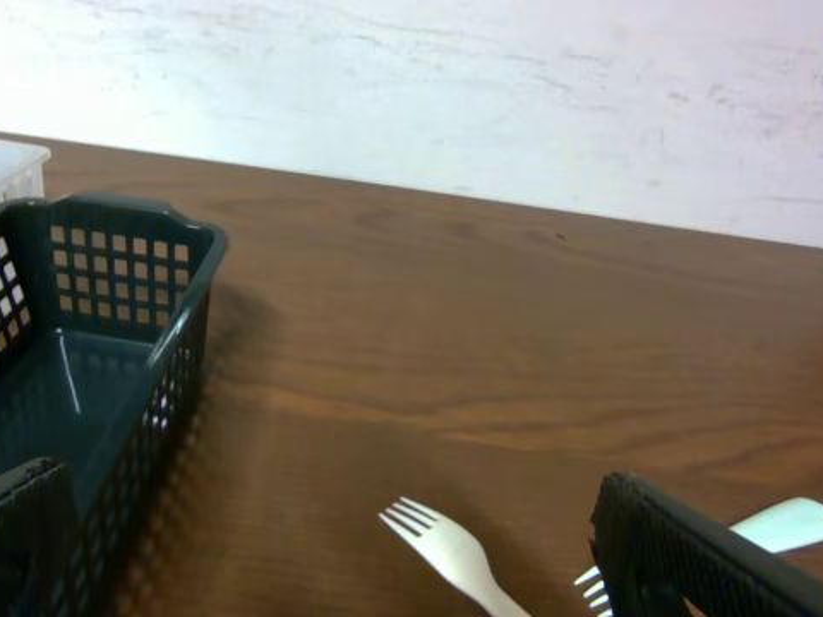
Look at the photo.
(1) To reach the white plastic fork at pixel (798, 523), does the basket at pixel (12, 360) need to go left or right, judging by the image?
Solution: right
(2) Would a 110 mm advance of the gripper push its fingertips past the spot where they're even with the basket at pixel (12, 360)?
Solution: nope
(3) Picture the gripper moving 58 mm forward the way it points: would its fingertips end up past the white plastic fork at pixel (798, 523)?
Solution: nope
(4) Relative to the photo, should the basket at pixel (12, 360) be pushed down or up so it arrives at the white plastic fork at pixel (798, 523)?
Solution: down
